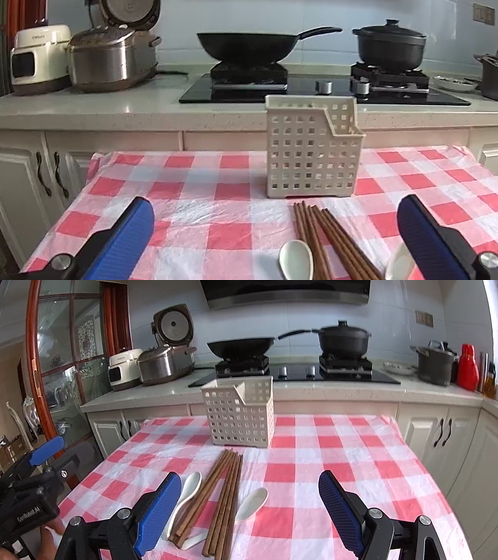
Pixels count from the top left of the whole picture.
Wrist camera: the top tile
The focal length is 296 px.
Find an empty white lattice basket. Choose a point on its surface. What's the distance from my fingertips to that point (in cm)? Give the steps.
Where the fingertips would meet: pixel (275, 193), depth ≈ 13.1 cm
Empty white lattice basket: pixel (311, 156), depth ≈ 43.5 cm
Ahead = object depth - fingertip depth = 43.5 - 13.1 = 30.4 cm
Right of the fingertips ≈ 5.3 cm
Down from the fingertips ≈ 2.4 cm
Straight-line distance = √(ahead² + right² + down²) = √(30.4² + 5.3² + 2.4²) = 31.0 cm
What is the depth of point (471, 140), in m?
0.707
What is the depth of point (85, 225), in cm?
33.7
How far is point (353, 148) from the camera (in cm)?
43.3
